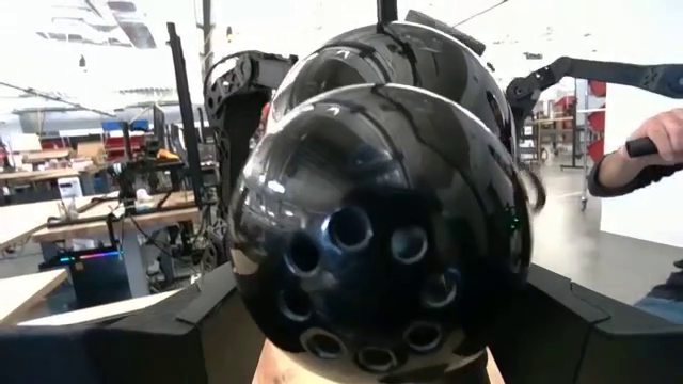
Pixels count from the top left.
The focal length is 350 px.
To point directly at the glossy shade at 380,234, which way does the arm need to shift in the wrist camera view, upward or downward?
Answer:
up
